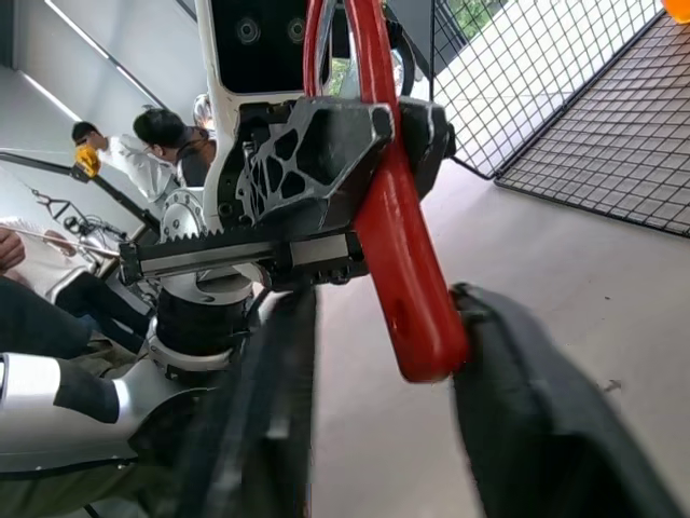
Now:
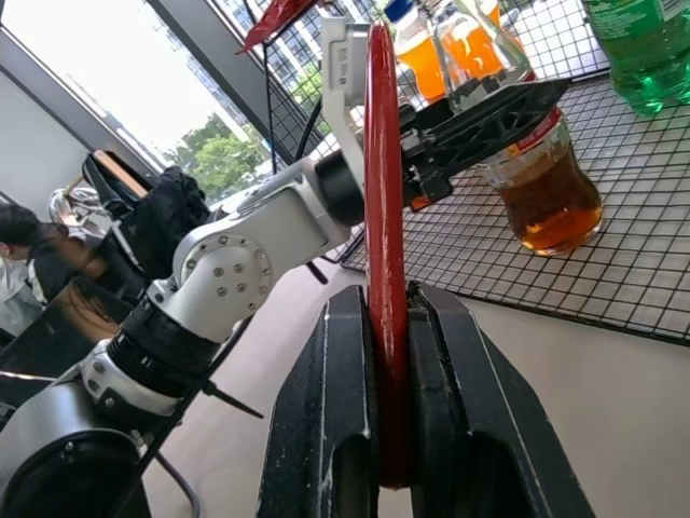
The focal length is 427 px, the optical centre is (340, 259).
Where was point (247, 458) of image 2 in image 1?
[376, 378]
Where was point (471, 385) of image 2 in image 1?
on the gripper
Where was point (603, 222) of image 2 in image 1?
out of view
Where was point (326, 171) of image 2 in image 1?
moved
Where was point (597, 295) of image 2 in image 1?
out of view
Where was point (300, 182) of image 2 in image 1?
moved
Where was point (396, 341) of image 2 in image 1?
on the gripper
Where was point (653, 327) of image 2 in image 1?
out of view
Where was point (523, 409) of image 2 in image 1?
on the gripper
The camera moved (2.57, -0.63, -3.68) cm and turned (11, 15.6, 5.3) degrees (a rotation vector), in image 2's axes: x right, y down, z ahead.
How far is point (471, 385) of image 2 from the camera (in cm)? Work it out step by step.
Same point in image 1: it moves with the camera, so can't triangulate
Depth ≈ 6.2 cm
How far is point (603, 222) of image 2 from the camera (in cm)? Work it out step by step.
Same point in image 1: out of view, so can't triangulate
Depth ≈ 27.1 cm
